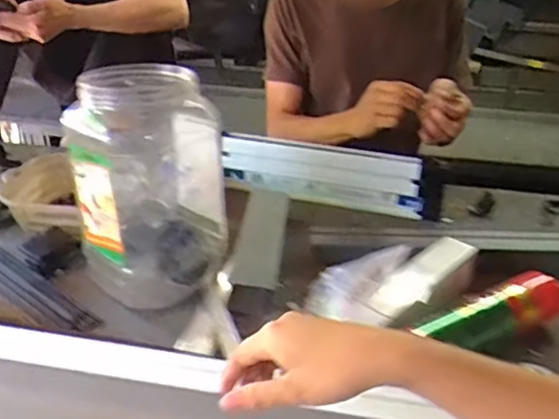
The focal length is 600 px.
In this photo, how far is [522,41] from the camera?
6.493 ft

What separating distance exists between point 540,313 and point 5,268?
2.397 feet

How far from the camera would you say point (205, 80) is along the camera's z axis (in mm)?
2197

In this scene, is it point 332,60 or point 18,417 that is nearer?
point 18,417

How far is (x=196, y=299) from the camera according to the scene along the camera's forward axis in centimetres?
81.2

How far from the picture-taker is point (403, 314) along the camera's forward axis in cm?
66.6

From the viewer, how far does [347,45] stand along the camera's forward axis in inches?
48.19

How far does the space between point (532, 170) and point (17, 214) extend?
4.365ft

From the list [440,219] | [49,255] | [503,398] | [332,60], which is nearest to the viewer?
[503,398]

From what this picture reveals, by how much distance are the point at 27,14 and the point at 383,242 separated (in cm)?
92.1

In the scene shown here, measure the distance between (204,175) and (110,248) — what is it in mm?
166

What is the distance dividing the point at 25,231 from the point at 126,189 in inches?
6.65

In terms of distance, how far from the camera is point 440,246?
0.852 m

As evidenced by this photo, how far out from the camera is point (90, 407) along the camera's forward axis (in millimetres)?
600

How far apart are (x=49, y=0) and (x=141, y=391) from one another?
3.240ft

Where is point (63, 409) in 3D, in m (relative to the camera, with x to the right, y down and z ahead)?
(-0.221, 0.204, 0.606)

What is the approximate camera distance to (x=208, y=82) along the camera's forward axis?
219.4cm

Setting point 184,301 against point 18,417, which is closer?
point 18,417

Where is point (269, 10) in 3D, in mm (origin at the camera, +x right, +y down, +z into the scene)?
(-21, -418, 1253)

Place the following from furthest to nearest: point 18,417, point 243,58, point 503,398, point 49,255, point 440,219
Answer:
point 243,58, point 440,219, point 49,255, point 18,417, point 503,398

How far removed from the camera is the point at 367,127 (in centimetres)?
101.7

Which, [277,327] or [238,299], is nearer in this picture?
[277,327]

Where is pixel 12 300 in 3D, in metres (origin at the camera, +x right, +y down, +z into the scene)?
(-0.355, 0.120, 0.787)
